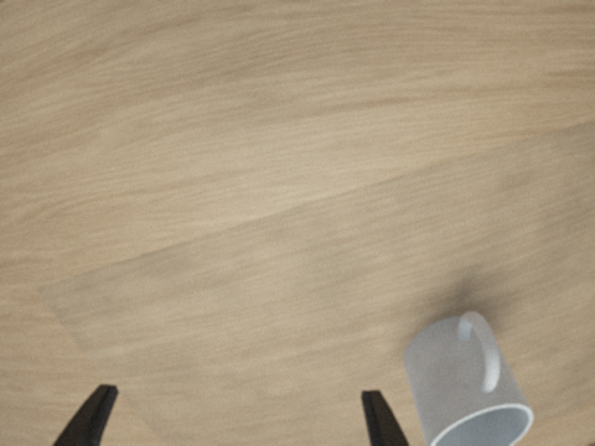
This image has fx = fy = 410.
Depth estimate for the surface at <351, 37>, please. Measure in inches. It's about 8.3 inches away.
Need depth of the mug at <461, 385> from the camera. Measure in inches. Depth: 9.9 inches.
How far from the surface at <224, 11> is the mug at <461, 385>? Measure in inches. 11.1 inches or so.
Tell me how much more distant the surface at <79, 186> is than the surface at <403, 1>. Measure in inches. Roughly 1.9 inches farther from the camera.
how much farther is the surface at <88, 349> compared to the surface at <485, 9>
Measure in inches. by 4.8 inches
